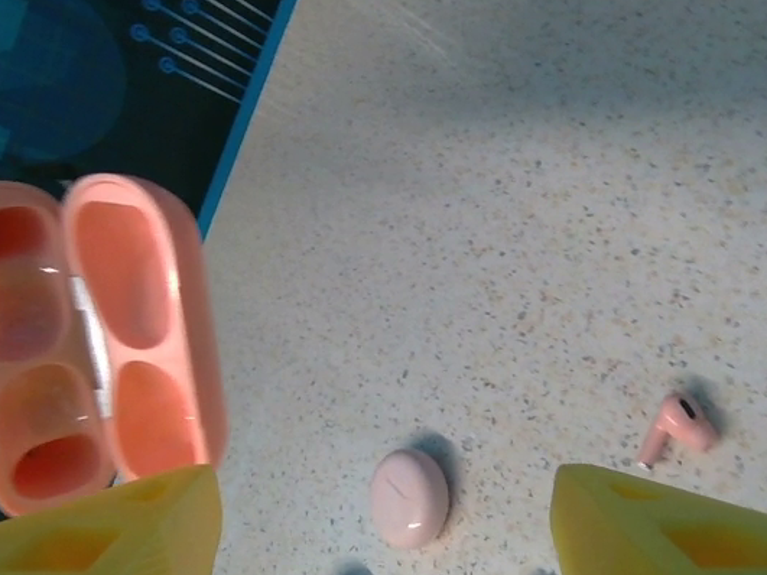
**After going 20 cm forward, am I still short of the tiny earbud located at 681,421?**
No.

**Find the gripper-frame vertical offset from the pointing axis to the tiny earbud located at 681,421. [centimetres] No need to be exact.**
Down by 6 cm.

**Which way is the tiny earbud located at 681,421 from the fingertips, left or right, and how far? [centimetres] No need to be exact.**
Right by 11 cm.

